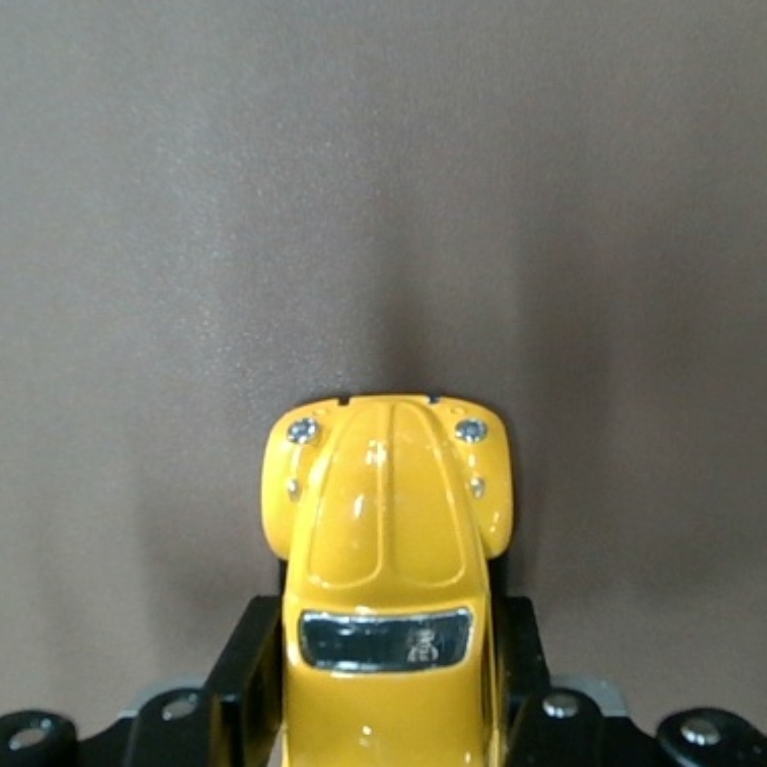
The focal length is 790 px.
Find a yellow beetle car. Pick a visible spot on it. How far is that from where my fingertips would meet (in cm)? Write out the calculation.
Where the fingertips would meet: pixel (389, 638), depth: about 16.4 cm
Yellow beetle car: pixel (384, 490), depth: about 13.6 cm
Ahead = object depth - fingertip depth = 13.6 - 16.4 = -2.8 cm
Right of the fingertips: about 0.1 cm
Down from the fingertips: about -3.7 cm
Total distance = sqrt(ahead^2 + right^2 + down^2) = sqrt((-2.8)^2 + 0.1^2 + (-3.7)^2) = 4.6 cm
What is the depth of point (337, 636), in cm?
13.0
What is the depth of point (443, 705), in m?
0.130
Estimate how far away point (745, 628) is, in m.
0.165
